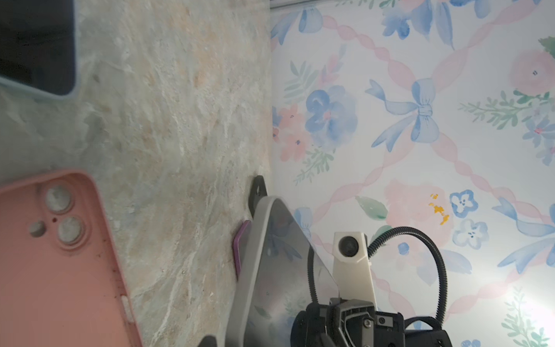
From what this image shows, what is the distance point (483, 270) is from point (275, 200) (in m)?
0.74

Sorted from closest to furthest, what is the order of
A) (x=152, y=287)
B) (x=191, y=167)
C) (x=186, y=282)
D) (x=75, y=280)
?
1. (x=75, y=280)
2. (x=152, y=287)
3. (x=186, y=282)
4. (x=191, y=167)

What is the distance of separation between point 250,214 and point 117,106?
312 mm

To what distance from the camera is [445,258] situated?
648mm

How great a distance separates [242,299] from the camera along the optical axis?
3.61 inches

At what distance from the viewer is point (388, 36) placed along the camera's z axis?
67.8cm

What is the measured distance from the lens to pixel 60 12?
0.14m

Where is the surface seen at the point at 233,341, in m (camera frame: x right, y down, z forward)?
(-0.015, 0.055, 0.084)

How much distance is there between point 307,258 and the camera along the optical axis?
0.16 m

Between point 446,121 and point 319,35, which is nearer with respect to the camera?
point 446,121

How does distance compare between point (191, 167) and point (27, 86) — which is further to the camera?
point (191, 167)

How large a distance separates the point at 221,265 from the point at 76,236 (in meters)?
0.22

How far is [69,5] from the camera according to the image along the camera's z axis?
0.461 feet

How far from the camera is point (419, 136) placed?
66.1cm

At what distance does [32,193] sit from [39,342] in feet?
0.23

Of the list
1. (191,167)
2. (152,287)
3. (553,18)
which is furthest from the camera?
(553,18)

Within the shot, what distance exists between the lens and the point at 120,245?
175 mm

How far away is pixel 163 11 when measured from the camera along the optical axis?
23.9 cm

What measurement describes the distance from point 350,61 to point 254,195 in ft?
1.44

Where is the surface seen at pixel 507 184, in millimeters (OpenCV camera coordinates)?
(525, 26, 618)

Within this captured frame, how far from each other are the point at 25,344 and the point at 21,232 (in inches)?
2.00

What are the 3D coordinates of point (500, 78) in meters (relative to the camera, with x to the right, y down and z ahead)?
(0.494, -0.193, 0.623)

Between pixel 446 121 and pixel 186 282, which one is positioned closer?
pixel 186 282
